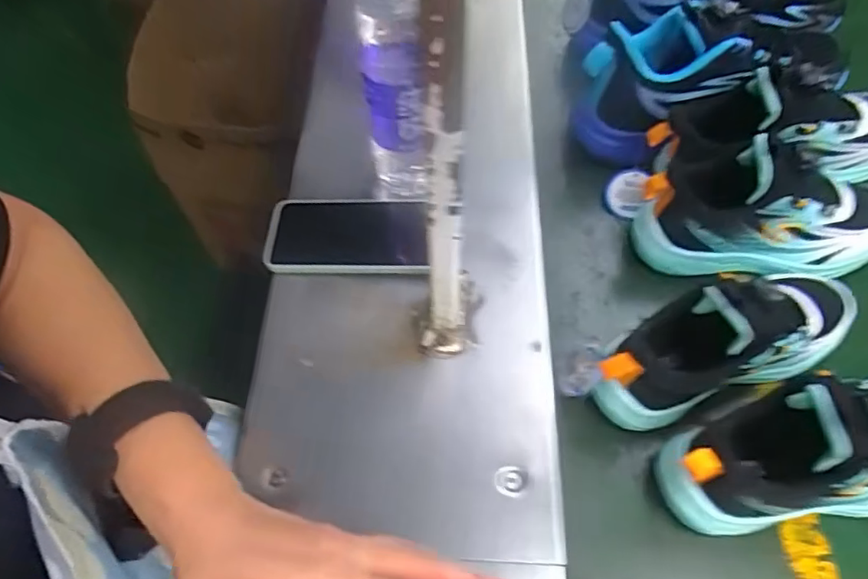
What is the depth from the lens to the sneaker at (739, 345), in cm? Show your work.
Edge pixels: (589, 395), (852, 291)
True size across the line of sight ≈ 20.3 cm
Size in pixels = √((852 - 589)² + (395 - 291)²) = 283 px
Focal length ≈ 550 px
Distance = focal length × true size / size in pixels = 550 × 20.3 / 283 = 39.5 cm
